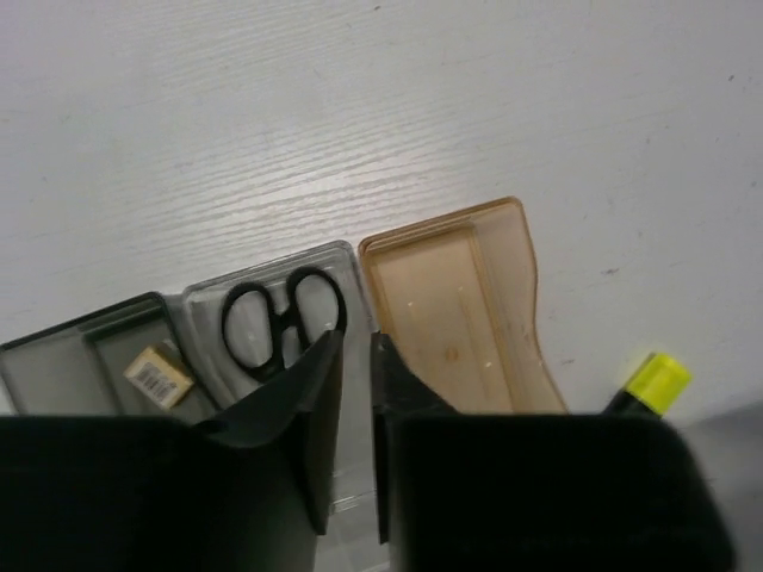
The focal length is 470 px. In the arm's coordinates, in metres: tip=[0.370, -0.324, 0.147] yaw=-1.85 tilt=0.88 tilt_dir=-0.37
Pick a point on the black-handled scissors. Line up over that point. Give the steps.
Black-handled scissors: at (279, 322)
Where the gripper would land: (339, 316)
Error right in the image ≈ -0.035 m
Error up in the image ≈ -0.004 m
Image right, in the arm's axes = (cos(yaw), sin(yaw)) = (cos(-1.85), sin(-1.85)) = (-0.276, -0.961)
Image up, in the arm's axes = (-sin(yaw), cos(yaw)) = (0.961, -0.276)
Move = error right * image right + error up * image up = -0.035 * (-0.276, -0.961) + (-0.004) * (0.961, -0.276) = (0.006, 0.035) m
New position = tip + move = (0.370, -0.324) + (0.006, 0.035) = (0.376, -0.289) m
Distance to move = sqrt(0.006^2 + 0.035^2) = 0.036 m
Already lined up (within 0.02 m)? 0.036 >= 0.02, so no
